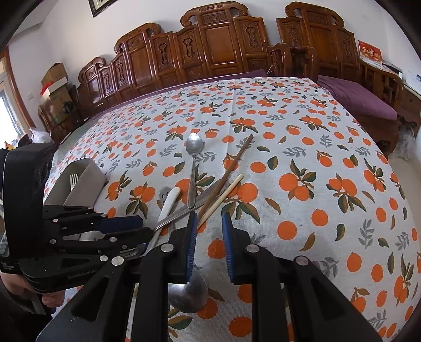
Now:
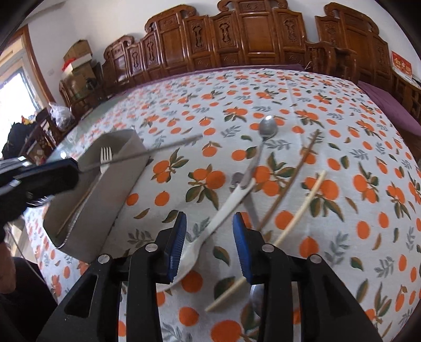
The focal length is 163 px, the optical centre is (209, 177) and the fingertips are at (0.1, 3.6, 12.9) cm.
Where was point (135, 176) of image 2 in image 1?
[95, 197]
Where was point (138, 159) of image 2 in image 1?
[95, 182]
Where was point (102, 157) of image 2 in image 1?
[71, 183]
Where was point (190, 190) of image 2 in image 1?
[129, 204]
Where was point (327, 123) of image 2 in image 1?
[263, 127]
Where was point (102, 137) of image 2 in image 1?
[70, 165]
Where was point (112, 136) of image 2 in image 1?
[77, 164]
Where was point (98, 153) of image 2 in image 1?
[67, 180]
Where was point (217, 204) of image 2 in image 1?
[146, 214]
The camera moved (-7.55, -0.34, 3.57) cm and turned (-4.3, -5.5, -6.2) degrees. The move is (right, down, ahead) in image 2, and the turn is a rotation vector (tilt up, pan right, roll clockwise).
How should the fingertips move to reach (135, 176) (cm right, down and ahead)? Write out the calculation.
Same point in image 1: (95, 197)
Lens distortion: too large to triangulate
Depth ≈ 22.1 cm
Right of the camera ≈ -11.0 cm
Down from the camera ≈ -0.1 cm
Offset = (right, down, depth) - fingertips = (-11.0, -0.1, 22.1) - (0.1, 3.6, 12.9) = (-11.1, -3.7, 9.2) cm
Would closing now pinch that exact spot? no
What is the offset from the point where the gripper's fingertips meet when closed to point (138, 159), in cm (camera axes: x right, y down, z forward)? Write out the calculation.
Same point in image 1: (95, 182)
Lens distortion: too large to triangulate
Depth ≈ 22.4 cm
Right of the camera ≈ -10.7 cm
Down from the camera ≈ -2.7 cm
Offset = (right, down, depth) - fingertips = (-10.7, -2.7, 22.4) - (0.1, 3.6, 12.9) = (-10.8, -6.3, 9.5) cm
Would closing now pinch that exact spot? no
